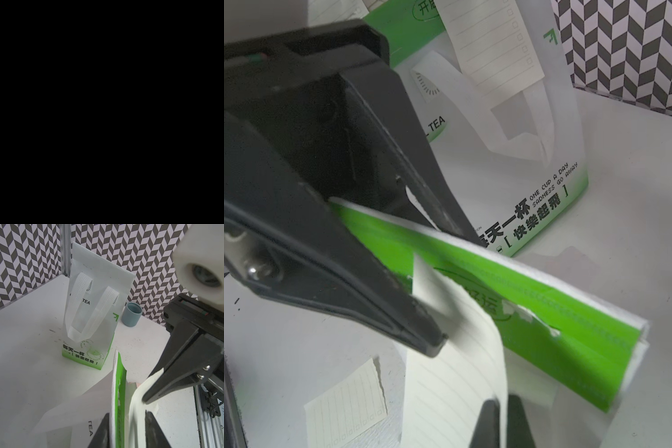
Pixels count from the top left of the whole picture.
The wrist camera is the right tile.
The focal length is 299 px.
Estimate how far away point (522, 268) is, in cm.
8.6
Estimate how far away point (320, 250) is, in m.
0.08
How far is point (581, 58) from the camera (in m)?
0.50
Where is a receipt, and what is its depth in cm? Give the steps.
Location: (491, 26)
Endpoints: (450, 39), (520, 12)
Span in the image = √((520 - 450)² + (39 - 12)²) = 75 px
Physical span ≈ 6.3 cm
Distance from the camera = focal length × physical span / span in the image = 299 × 6.3 / 75 = 25.1 cm
